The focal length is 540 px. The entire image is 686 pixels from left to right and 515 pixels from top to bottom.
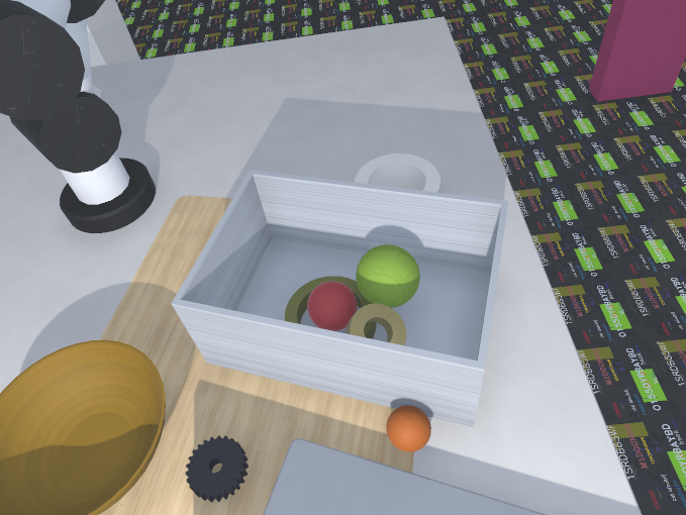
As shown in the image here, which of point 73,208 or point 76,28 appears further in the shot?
point 73,208

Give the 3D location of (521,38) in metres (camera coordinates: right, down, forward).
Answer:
(0.870, -1.065, 2.622)

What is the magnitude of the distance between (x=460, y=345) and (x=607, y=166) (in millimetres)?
1701

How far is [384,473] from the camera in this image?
1.678 ft

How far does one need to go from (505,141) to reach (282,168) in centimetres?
155.4

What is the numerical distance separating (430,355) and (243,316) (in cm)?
17.7

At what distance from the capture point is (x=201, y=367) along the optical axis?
617mm

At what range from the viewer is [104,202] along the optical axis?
766 millimetres

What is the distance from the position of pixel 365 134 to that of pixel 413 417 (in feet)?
1.607

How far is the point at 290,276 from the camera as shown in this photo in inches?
26.96

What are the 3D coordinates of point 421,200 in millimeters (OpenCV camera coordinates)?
(87, -63, 594)

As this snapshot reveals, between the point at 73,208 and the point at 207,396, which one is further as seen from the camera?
the point at 73,208

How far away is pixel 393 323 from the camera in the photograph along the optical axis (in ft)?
1.912

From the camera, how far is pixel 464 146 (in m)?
0.813

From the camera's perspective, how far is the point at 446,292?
645mm

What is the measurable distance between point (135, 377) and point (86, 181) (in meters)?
0.307

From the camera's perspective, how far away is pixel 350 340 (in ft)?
1.577

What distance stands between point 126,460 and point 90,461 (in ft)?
0.130

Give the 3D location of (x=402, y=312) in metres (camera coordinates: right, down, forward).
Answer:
(0.069, 0.064, 0.633)

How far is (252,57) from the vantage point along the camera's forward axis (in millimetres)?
1052
